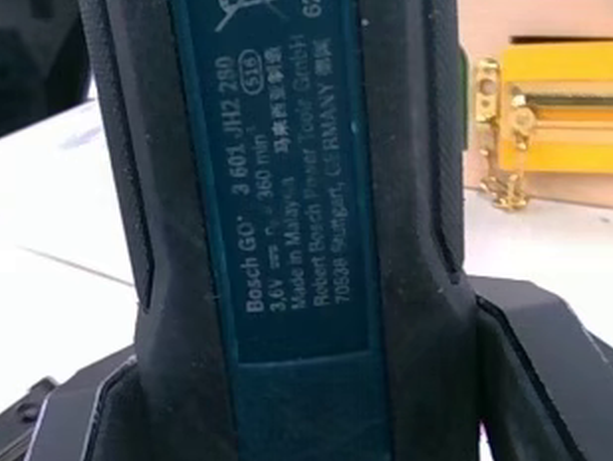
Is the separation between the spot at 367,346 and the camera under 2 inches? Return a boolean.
False

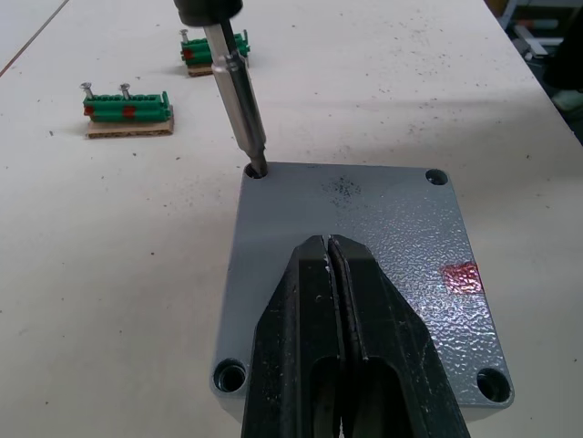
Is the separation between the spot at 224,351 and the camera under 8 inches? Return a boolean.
True

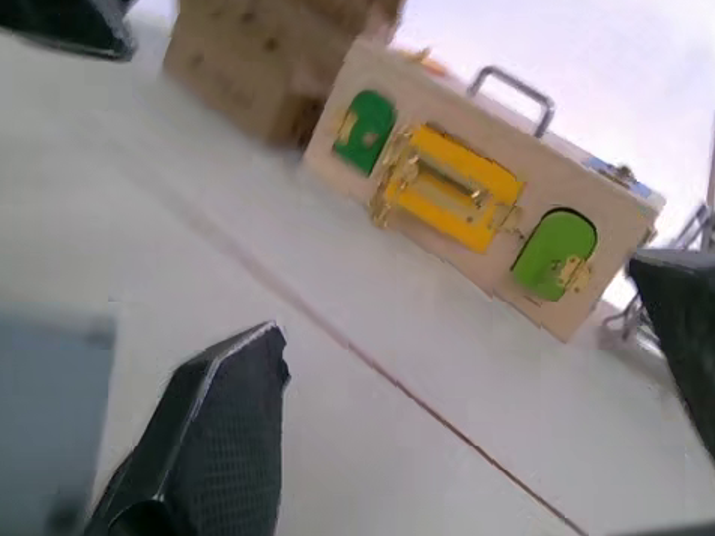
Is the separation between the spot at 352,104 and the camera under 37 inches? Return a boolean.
True

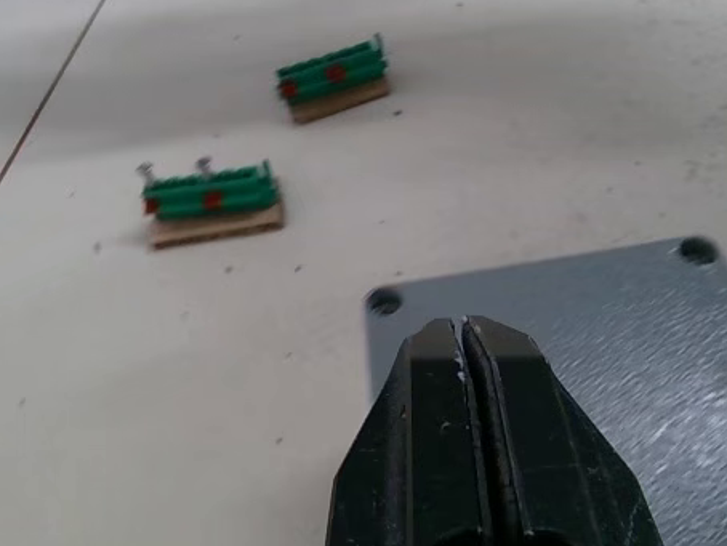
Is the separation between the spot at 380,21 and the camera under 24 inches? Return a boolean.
True

